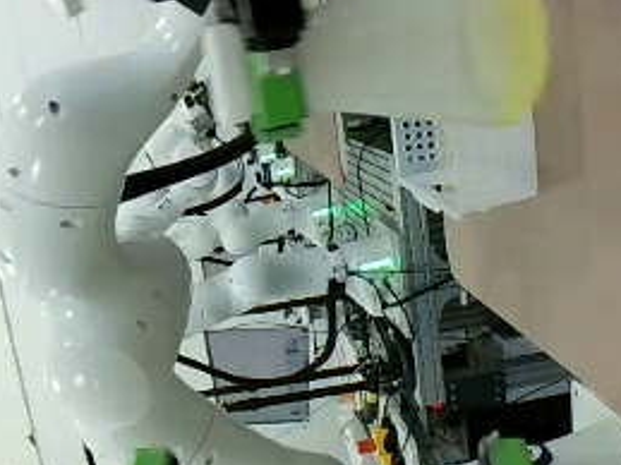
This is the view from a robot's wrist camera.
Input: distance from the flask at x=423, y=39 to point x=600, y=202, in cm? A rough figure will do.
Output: about 24 cm
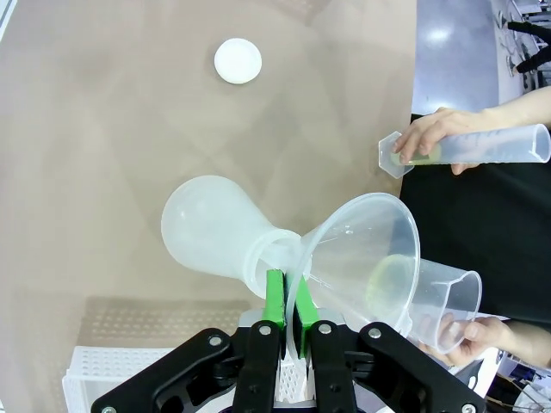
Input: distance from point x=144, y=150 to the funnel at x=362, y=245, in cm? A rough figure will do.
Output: about 23 cm
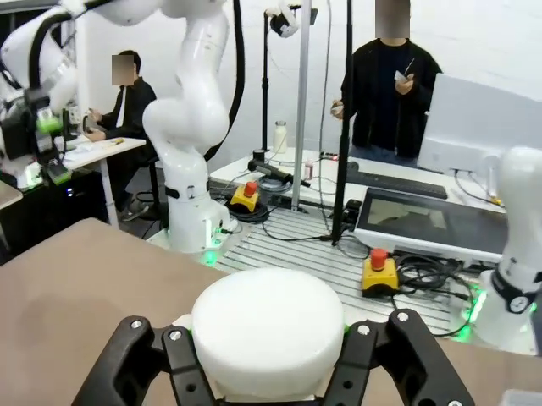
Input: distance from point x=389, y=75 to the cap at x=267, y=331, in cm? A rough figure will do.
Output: about 162 cm
